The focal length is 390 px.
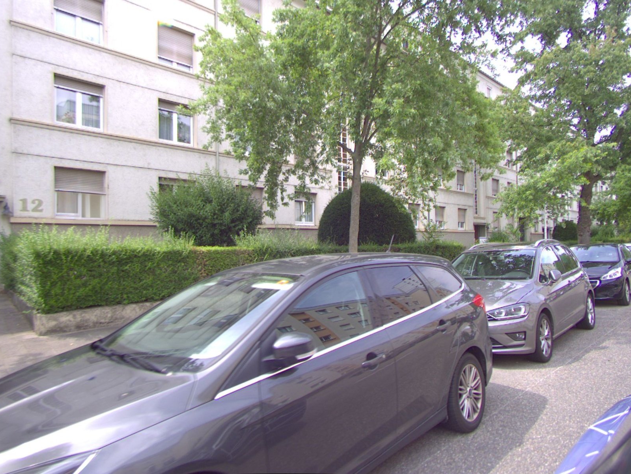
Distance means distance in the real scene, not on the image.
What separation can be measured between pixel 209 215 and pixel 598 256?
11.5 m

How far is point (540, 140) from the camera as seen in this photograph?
28781 mm

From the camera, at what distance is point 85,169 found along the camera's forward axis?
13230 millimetres

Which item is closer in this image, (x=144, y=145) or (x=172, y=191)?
(x=172, y=191)

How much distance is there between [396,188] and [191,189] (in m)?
6.70

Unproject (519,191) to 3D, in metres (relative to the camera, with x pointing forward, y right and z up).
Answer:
(21.01, 10.47, 2.28)

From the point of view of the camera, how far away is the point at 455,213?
1239 inches

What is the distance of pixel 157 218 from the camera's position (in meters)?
11.6

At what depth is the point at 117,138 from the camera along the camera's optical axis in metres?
13.8

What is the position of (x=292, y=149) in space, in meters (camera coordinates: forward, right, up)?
(10.02, -0.60, 2.17)

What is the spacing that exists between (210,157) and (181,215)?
626cm

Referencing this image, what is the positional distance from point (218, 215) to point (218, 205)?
0.28 metres

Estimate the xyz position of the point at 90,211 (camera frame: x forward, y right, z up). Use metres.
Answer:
(13.69, -8.19, 0.87)

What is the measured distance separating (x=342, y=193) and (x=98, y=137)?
31.1 feet

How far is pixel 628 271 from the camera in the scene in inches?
388

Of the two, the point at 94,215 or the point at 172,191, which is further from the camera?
the point at 94,215

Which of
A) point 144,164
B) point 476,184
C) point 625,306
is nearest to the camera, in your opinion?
point 625,306

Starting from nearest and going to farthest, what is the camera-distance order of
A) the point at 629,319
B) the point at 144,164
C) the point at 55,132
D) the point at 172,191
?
1. the point at 629,319
2. the point at 172,191
3. the point at 55,132
4. the point at 144,164

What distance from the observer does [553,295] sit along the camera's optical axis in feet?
18.5

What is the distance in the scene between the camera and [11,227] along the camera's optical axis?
11.6 meters

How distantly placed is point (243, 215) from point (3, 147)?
25.9 feet

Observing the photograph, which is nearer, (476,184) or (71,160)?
(71,160)

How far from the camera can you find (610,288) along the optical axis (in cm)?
958
